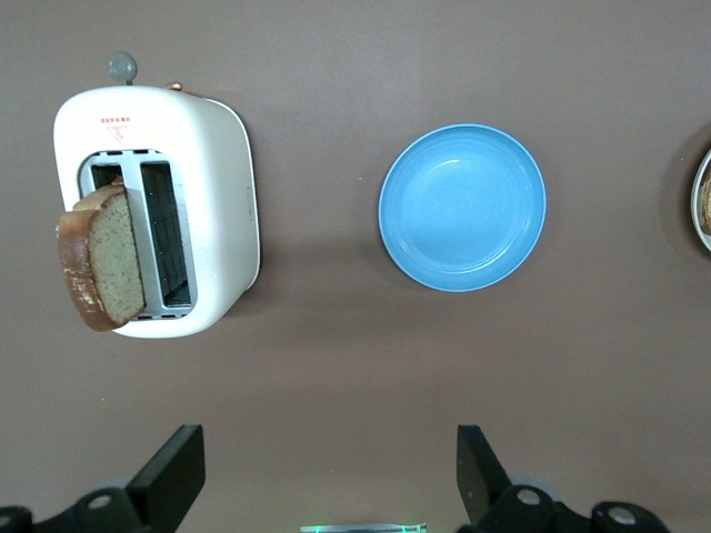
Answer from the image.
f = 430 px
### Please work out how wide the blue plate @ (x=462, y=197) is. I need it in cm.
19.8cm.

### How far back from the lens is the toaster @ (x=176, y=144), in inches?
13.9in.

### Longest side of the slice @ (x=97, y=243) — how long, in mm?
105mm.

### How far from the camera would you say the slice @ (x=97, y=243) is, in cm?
31.6cm.

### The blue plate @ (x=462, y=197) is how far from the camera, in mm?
521mm.

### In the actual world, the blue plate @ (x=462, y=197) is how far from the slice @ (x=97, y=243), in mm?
385mm.

